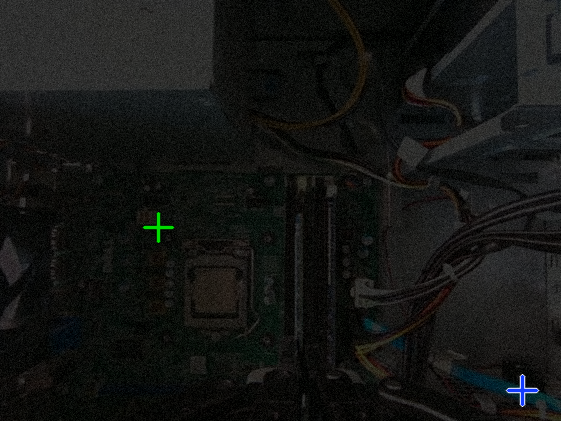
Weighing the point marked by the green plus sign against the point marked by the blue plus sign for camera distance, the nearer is the point marked by the blue plus sign.
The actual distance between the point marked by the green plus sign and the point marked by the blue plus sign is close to 26 cm.
